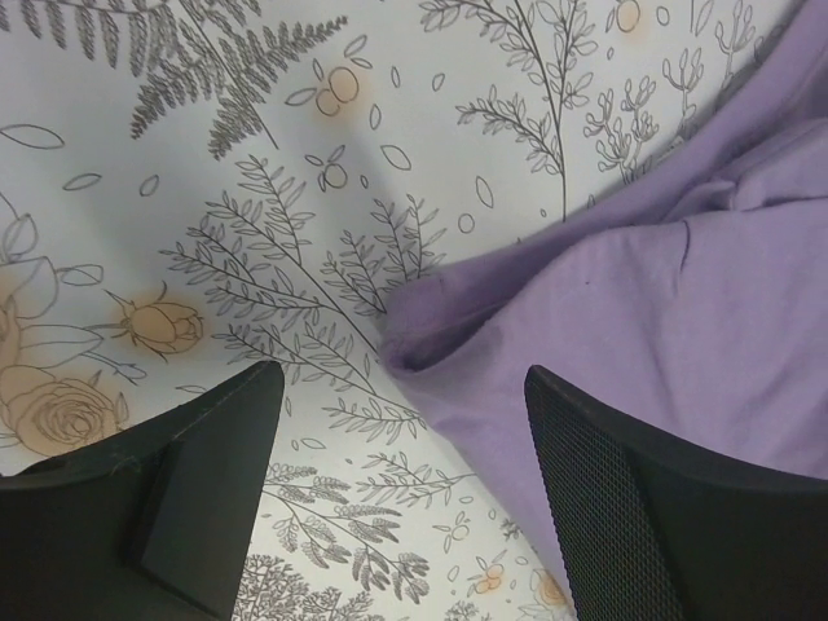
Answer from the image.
gripper advance to level with the lavender cloth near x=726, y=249	6 centimeters
left/right shift for the lavender cloth	Right 12 centimeters
